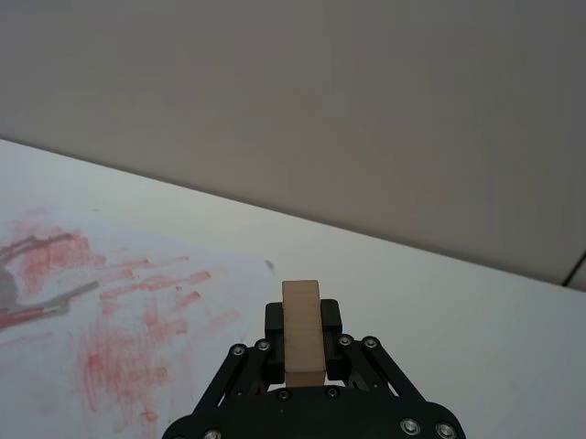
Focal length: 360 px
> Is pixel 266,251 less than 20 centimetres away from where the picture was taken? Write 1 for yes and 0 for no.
0
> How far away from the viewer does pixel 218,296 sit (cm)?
about 32 centimetres
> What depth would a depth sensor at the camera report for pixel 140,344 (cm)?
about 28 centimetres
